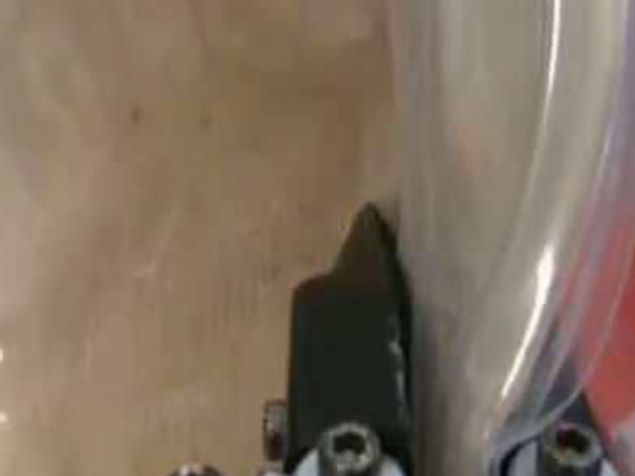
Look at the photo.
> From the camera, how far is the point at (24, 102) in centimetres? Leave out the unit.
21.2
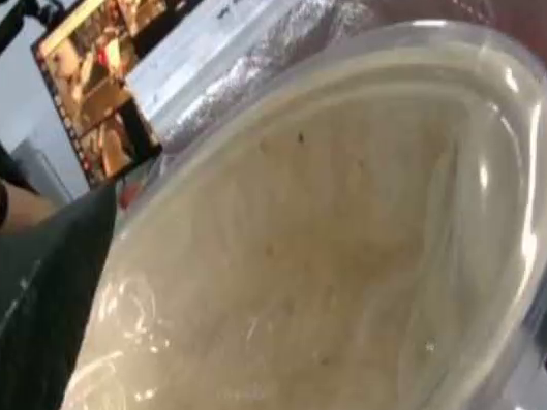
> From the camera, how far is the point at (231, 46) in centimetres? Leave out the unit.
30.9
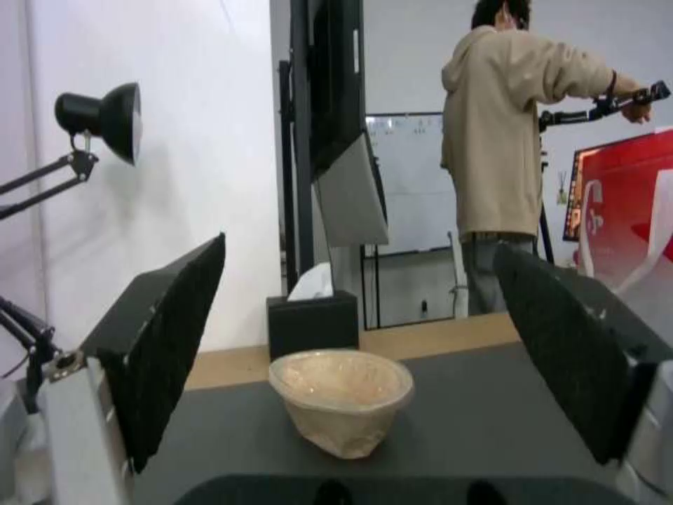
> From the camera, how far is the point at (241, 179) in centimetres? Leave out the unit.
91.8
